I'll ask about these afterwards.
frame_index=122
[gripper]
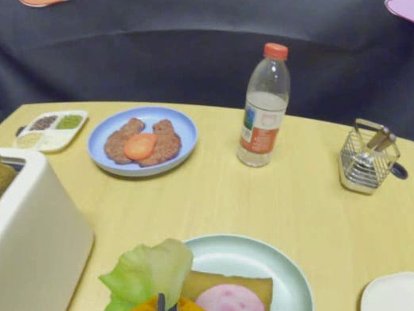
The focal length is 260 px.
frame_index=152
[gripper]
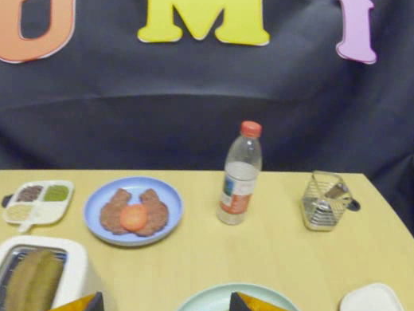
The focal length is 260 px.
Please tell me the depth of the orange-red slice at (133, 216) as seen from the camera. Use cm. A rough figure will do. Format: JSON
{"value_cm": 46}
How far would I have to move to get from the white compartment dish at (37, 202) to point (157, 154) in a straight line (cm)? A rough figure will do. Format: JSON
{"value_cm": 39}
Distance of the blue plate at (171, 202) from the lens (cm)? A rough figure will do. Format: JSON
{"value_cm": 53}
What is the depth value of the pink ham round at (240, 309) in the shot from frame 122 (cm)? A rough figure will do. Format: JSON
{"value_cm": 21}
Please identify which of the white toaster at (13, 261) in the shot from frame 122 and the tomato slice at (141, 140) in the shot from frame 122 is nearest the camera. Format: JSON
{"value": "white toaster"}
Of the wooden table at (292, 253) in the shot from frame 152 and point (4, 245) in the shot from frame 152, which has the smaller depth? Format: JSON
{"value": "point (4, 245) in the shot from frame 152"}
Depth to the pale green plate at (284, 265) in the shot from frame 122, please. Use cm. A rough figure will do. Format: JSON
{"value_cm": 26}
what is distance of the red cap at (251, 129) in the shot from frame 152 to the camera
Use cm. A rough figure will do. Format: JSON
{"value_cm": 41}
